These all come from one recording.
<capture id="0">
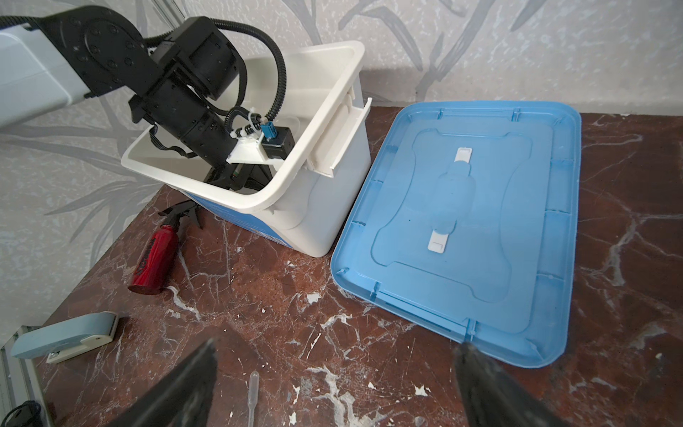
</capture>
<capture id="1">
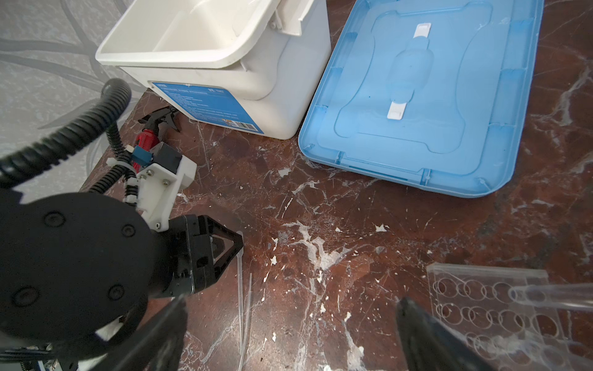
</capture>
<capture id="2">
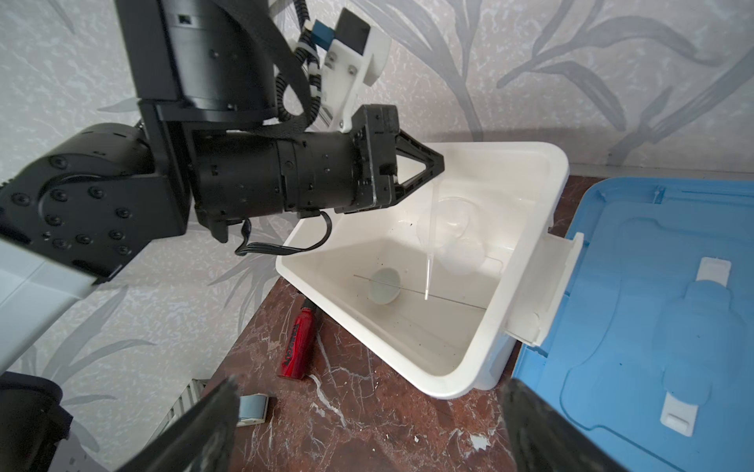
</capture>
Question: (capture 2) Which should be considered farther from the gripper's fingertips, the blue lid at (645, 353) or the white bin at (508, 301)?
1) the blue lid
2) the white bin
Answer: 1

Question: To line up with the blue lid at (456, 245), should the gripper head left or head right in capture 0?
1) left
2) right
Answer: 2

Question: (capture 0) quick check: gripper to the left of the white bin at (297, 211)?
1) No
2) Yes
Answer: 1

